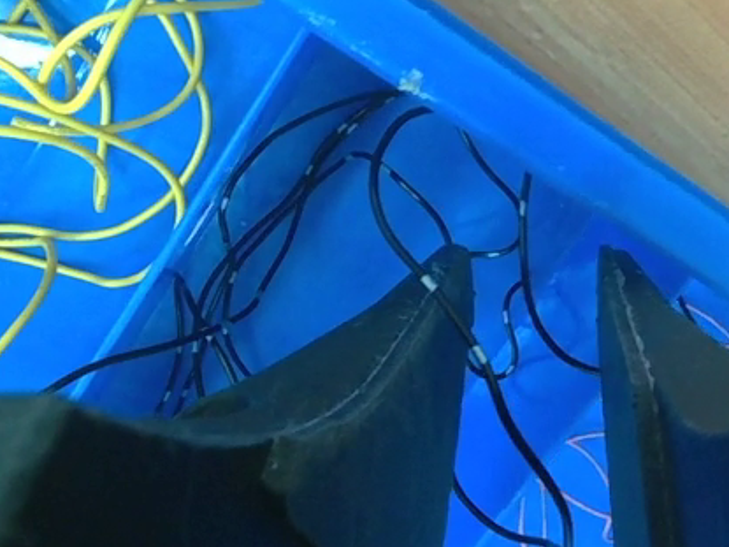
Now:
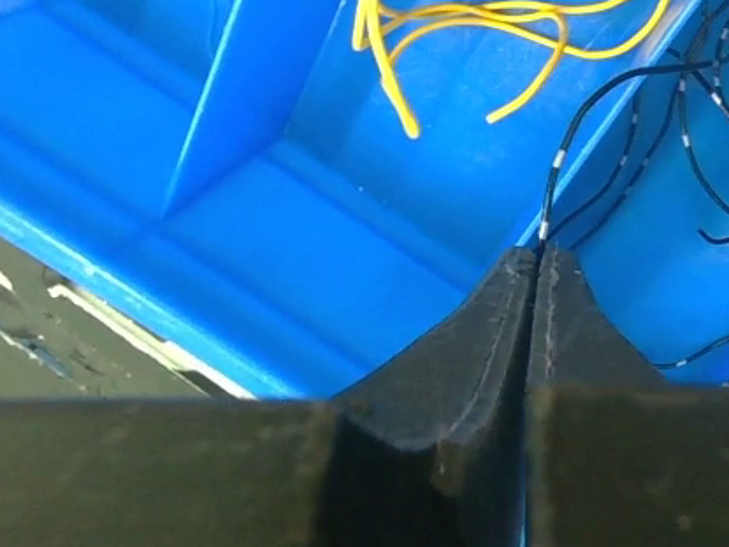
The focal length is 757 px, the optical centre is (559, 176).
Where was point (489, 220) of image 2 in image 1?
hidden
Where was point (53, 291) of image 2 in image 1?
out of view
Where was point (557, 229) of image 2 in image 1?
hidden
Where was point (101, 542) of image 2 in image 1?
on the gripper
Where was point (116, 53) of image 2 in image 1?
out of view
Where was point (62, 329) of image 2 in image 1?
out of view
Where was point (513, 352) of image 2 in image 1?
on the gripper
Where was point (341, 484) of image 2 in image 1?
on the gripper
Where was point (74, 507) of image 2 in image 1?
on the gripper
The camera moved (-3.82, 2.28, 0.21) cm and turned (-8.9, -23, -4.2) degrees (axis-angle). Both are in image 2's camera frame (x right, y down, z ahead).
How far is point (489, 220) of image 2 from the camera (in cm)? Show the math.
In image 1: hidden, so can't triangulate
Depth ≈ 24.4 cm
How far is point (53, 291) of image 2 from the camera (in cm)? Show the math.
In image 1: out of view, so can't triangulate
Depth ≈ 31.7 cm
